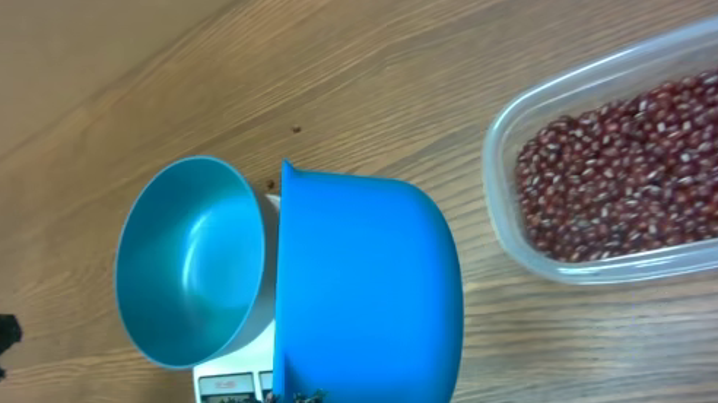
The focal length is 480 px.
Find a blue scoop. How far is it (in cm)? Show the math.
Location: (369, 278)
Opposite edges: (276, 305), (461, 313)
Size in the image = √((461 - 276)² + (313 - 305)²) = 185 px
Real size ≈ 4.2 cm
Distance = focal length × real size / size in the image = 480 × 4.2 / 185 = 10.9 cm
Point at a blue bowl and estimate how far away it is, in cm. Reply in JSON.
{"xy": [197, 244], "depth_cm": 44.4}
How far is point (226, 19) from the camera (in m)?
0.545
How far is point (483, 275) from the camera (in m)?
0.339
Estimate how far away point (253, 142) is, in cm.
48.9
